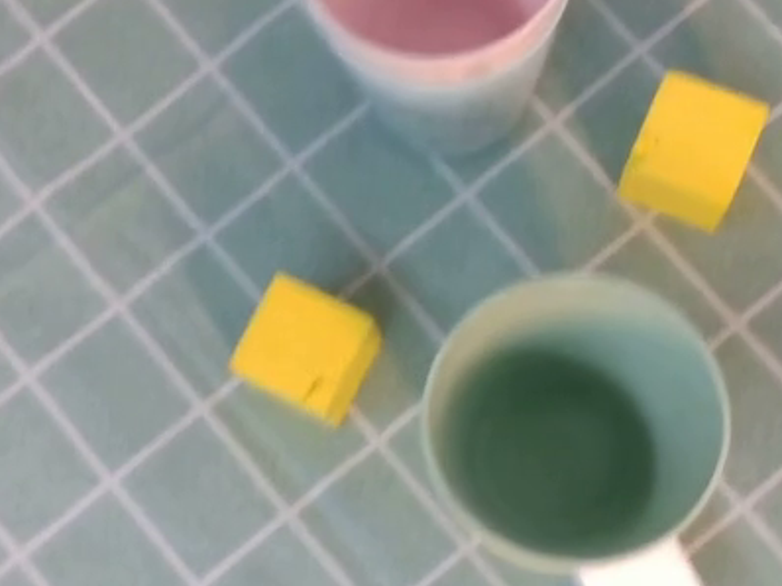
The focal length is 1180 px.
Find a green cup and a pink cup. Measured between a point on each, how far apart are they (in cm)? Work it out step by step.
Green cup: at (576, 419), depth ≈ 40.1 cm
Pink cup: at (441, 6), depth ≈ 42.6 cm
Gap across the image ≈ 15.5 cm
Depth gap = 42.6 - 40.1 = 2.5 cm
Straight-line distance = √(gap across the image² + depth gap²) = √(15.5² + 2.5²) = 15.7 cm
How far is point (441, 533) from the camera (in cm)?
40.5
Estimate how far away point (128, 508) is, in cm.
41.2
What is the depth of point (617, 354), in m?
0.357
